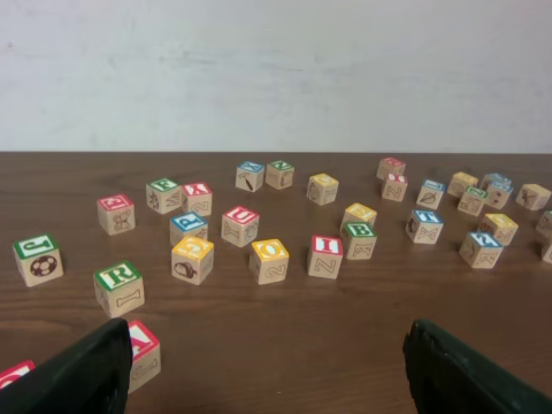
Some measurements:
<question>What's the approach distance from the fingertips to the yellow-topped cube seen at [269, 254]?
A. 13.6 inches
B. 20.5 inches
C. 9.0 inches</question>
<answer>C</answer>
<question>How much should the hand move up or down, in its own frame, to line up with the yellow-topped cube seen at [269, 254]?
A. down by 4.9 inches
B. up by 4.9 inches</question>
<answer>A</answer>
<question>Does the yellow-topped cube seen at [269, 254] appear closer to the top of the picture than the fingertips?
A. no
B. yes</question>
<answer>B</answer>
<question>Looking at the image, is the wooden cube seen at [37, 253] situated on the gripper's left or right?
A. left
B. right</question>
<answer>A</answer>
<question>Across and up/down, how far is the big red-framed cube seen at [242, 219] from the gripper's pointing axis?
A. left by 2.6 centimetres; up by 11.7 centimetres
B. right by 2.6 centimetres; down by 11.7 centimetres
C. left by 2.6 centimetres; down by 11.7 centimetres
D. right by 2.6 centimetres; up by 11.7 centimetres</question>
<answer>C</answer>
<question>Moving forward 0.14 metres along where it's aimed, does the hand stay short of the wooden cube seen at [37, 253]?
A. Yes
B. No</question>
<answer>A</answer>
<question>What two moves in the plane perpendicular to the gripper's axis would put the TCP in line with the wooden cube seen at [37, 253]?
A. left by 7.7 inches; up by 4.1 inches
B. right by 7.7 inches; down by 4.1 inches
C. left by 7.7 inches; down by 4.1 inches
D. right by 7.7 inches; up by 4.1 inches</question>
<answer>C</answer>
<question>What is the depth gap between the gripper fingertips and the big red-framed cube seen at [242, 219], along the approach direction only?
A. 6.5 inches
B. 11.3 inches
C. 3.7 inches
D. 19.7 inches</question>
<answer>B</answer>
